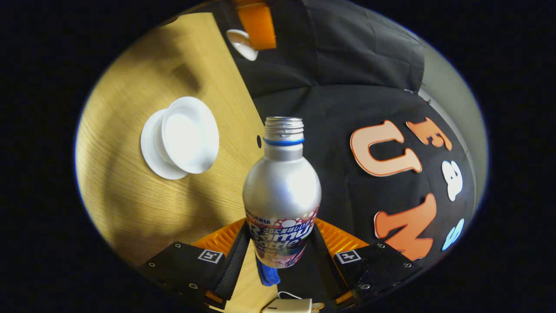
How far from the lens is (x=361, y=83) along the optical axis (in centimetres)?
61.4

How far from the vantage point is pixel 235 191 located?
0.30m

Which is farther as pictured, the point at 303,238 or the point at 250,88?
the point at 250,88

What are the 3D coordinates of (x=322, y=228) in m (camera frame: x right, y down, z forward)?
(0.042, 0.074, 0.113)

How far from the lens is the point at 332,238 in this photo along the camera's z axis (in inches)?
3.73

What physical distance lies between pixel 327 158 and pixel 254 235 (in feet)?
1.64

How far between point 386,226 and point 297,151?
525mm

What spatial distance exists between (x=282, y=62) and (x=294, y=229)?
0.89 metres

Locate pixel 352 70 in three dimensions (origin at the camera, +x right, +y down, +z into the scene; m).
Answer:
(0.413, -0.577, 0.552)

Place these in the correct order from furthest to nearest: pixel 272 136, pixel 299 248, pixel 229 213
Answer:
pixel 229 213
pixel 299 248
pixel 272 136

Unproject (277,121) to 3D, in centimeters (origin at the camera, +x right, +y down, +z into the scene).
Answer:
(-0.1, -2.7, 8.3)

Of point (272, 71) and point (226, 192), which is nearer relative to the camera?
point (226, 192)

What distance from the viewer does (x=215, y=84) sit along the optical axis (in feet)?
1.03

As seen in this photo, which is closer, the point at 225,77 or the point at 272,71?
the point at 225,77

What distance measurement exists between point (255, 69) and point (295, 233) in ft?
3.05

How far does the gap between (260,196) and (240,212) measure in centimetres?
24.5

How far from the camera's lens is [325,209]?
0.46 m

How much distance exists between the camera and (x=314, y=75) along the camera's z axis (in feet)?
2.01

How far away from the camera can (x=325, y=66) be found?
0.57 m

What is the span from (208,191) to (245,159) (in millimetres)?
193

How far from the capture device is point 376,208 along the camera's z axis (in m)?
0.39

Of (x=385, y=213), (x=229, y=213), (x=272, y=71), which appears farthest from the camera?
(x=272, y=71)

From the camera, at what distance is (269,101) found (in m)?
0.69
